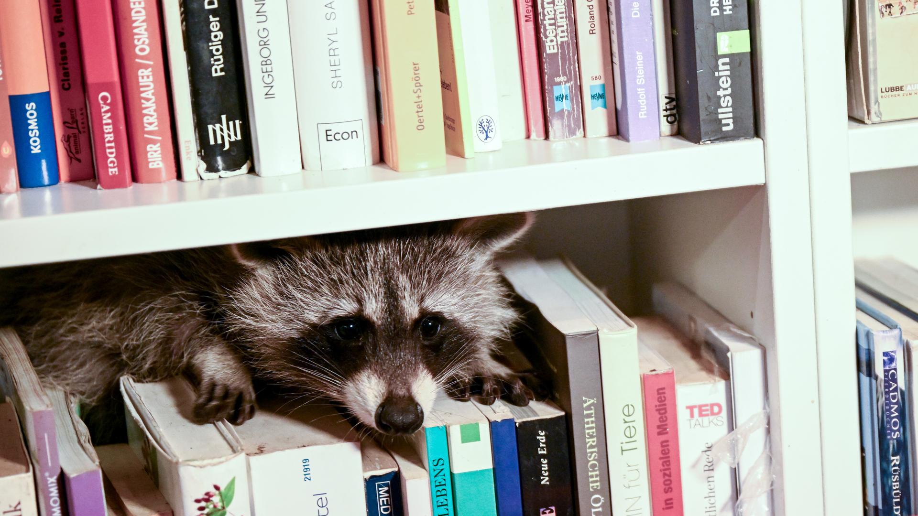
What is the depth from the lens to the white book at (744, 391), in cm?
101.0
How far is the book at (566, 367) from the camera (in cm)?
101.1
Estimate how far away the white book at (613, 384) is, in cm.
101.0
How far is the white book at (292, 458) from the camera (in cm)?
99.2
